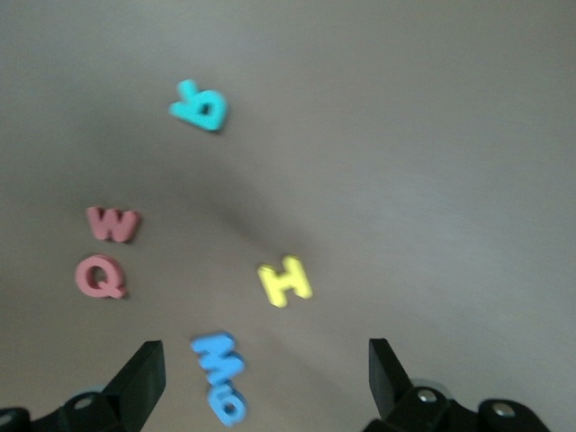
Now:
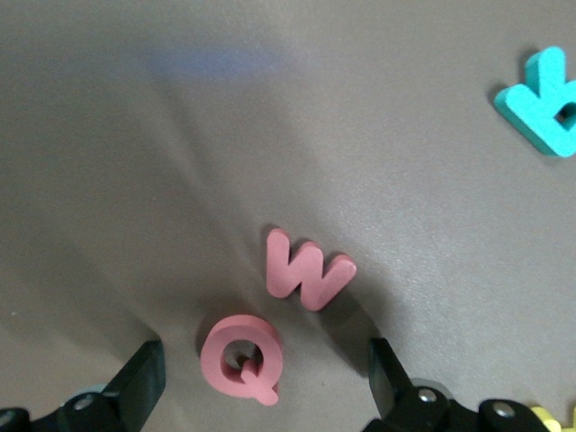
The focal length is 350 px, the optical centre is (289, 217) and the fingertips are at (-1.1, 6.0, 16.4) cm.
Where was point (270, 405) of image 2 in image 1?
[118, 297]
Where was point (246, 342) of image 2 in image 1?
[96, 266]
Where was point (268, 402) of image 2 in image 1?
[117, 296]
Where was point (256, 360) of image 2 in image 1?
[103, 275]
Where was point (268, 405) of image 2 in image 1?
[117, 297]
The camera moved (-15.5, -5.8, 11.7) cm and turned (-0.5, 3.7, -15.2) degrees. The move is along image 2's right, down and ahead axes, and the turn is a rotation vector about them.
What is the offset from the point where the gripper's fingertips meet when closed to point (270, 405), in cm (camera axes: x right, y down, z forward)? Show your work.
Match in image 1: (118, 297)
Lens distortion: small
With the camera's turn undone = (118, 297) rotated by (0.5, -3.7, 15.2) degrees = (74, 244)
Parallax in x = 74 − 270 = -196 px
Pixels from centre = 74 − 289 = -215 px
Depth = (focal length × move right − pixels from centre × move ahead) ÷ parallax = (350 × (-15.5) − (-215) × 11.7) ÷ (-196) = (-5425 − (-2515.5)) ÷ (-196) = -2909.5 ÷ (-196) = 14.8 cm
Right of the camera = (x − centre x) × depth ÷ focal length = (270 − 289) × 14.8 ÷ 350 = -0.8 cm
Down from the camera = (y − centre y) × depth ÷ focal length = (405 − 217) × 14.8 ÷ 350 = 7.9 cm
From the fingertips = (right, down, depth) − fingertips = (-0.8, 7.9, 14.8) − (-1.1, 6.0, 16.4) = (0.3, 1.9, -1.6) cm
If I closed now, would that point be between the fingertips? no
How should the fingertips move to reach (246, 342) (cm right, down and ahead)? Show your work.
Match in image 1: (96, 266)
Lens distortion: small
With the camera's turn undone = (96, 266) rotated by (0.5, -3.7, 15.2) degrees = (60, 207)
Parallax in x = 60 − 246 = -186 px
Pixels from centre = 60 − 289 = -229 px
Depth = (focal length × move right − pixels from centre × move ahead) ÷ parallax = (350 × (-15.5) − (-229) × 11.7) ÷ (-186) = (-5425 − (-2679.3)) ÷ (-186) = -2745.7 ÷ (-186) = 14.8 cm
Right of the camera = (x − centre x) × depth ÷ focal length = (246 − 289) × 14.8 ÷ 350 = -1.8 cm
Down from the camera = (y − centre y) × depth ÷ focal length = (342 − 217) × 14.8 ÷ 350 = 5.3 cm
From the fingertips = (right, down, depth) − fingertips = (-1.8, 5.3, 14.8) − (-1.1, 6.0, 16.4) = (-0.7, -0.7, -1.6) cm
If I closed now, would that point be between the fingertips? yes
